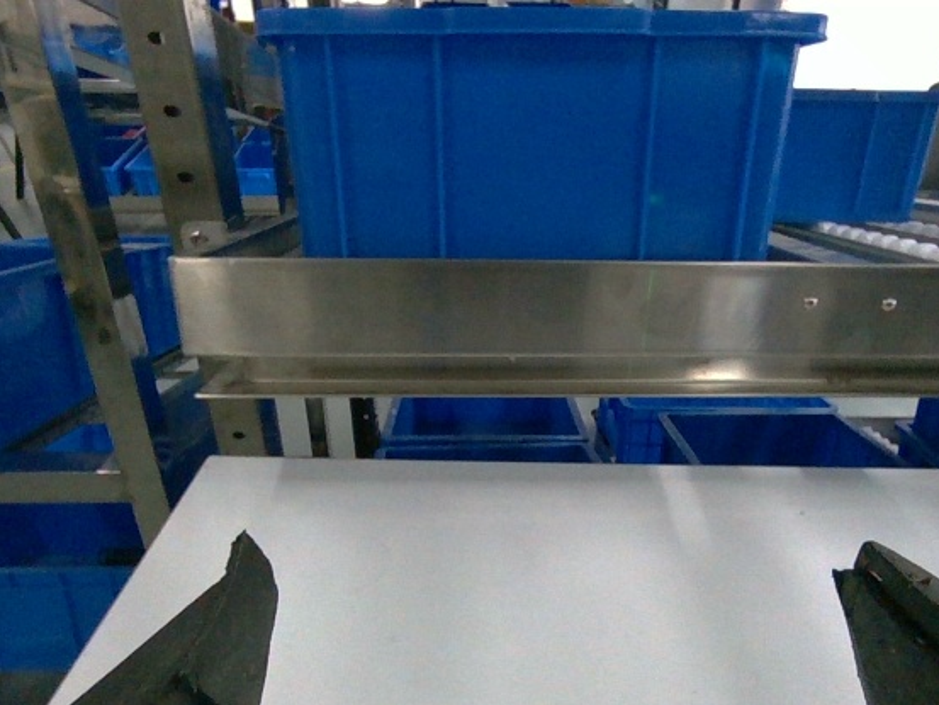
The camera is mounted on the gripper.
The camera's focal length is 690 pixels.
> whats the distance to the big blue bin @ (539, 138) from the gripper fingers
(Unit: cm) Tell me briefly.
The big blue bin @ (539, 138) is located 41.0cm from the end effector's fingertips.
